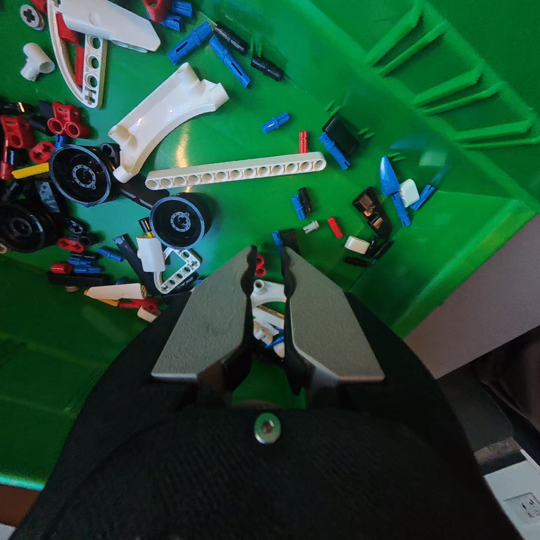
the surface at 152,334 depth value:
7.6 centimeters
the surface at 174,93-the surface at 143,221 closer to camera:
the surface at 174,93
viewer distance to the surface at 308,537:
3.7 centimeters
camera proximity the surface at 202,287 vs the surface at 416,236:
the surface at 202,287
